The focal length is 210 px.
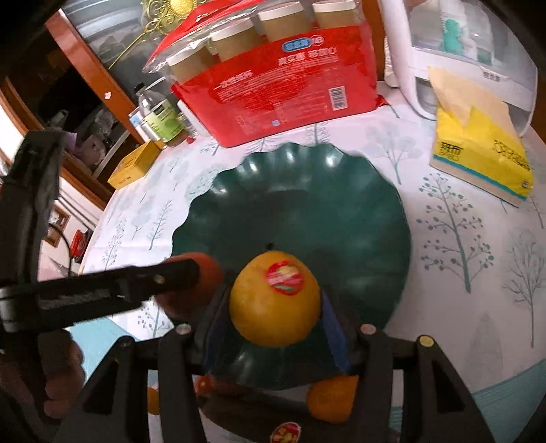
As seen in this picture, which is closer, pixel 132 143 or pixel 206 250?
pixel 206 250

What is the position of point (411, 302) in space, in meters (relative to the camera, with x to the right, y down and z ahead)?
(0.107, 0.053, 0.131)

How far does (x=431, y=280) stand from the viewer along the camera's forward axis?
13.1 cm

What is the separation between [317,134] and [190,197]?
211 mm

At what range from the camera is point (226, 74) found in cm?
19.8

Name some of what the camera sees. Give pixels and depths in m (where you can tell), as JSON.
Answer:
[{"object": "orange", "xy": [332, 398], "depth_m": 0.094}, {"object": "white appliance", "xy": [443, 62]}, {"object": "red sticker", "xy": [285, 277], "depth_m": 0.098}, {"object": "apple", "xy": [207, 279], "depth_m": 0.141}, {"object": "yellow tissue pack", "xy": [478, 149]}]

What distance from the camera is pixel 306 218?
19.7 cm

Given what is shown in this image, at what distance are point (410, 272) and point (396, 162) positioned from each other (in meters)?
0.13

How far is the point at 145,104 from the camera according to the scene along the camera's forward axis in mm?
350

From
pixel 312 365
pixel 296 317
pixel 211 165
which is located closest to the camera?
pixel 296 317

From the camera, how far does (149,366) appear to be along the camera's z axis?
6.2 centimetres

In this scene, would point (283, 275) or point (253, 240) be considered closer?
point (283, 275)

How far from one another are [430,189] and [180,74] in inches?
12.83

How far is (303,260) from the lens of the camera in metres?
0.18

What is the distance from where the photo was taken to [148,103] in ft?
1.15

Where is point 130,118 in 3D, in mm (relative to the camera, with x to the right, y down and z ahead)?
(-419, -340, 434)

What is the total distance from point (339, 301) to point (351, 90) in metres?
0.28

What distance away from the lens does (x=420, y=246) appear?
5.79 inches
